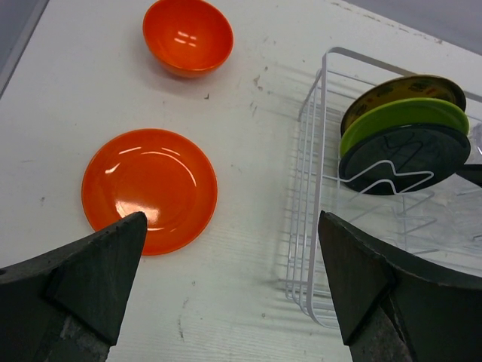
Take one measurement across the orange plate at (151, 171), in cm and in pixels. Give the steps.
Real size ≈ 15.1 cm
Edge pixels: (92, 159), (209, 219)
Size in pixels = √((209 − 92)² + (219 − 159)²) = 131 px
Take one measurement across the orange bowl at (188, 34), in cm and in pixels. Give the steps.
Real size ≈ 11.1 cm
Edge pixels: (144, 38), (233, 38)
Size in pixels = 233 − 144 = 89 px
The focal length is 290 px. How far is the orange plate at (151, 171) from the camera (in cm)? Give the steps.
Depth = focal length × real size / size in pixels = 290 × 15.1 / 131 = 33.4 cm
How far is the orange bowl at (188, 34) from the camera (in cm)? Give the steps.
Depth = focal length × real size / size in pixels = 290 × 11.1 / 89 = 36.2 cm
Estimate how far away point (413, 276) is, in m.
0.070
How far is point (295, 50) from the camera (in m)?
0.476
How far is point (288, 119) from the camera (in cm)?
43.6
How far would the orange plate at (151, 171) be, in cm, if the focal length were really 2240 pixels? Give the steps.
Depth = focal length × real size / size in pixels = 2240 × 15.1 / 131 = 258.2 cm
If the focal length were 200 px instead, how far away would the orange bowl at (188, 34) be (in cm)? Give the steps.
Depth = focal length × real size / size in pixels = 200 × 11.1 / 89 = 24.9 cm
